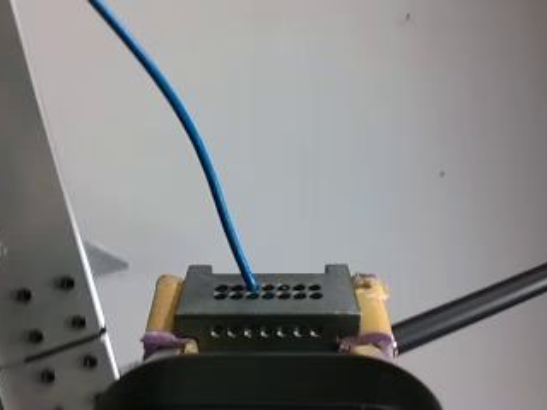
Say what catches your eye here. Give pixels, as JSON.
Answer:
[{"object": "dark connector", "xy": [267, 318]}]

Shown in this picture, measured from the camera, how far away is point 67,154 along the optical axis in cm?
96.5

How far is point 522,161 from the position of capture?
4.654 ft

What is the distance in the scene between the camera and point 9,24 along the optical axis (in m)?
0.369

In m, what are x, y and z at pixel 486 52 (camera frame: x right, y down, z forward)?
(0.563, -0.405, 1.393)

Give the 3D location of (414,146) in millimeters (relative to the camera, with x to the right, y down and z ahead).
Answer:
(349, -146, 1287)

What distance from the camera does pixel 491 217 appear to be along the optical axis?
1364 millimetres

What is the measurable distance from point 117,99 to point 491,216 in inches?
38.36

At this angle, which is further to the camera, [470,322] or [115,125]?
[115,125]

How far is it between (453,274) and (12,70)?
116.5 cm

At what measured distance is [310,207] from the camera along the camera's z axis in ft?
3.843

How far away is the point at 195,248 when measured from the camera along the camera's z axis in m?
1.039

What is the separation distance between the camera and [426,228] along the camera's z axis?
4.210ft

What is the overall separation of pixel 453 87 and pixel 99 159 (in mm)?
901

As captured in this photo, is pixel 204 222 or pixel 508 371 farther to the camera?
pixel 508 371

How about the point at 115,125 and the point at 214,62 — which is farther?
the point at 214,62

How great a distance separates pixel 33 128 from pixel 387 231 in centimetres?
98.4

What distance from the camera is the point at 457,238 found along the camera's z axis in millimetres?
1315
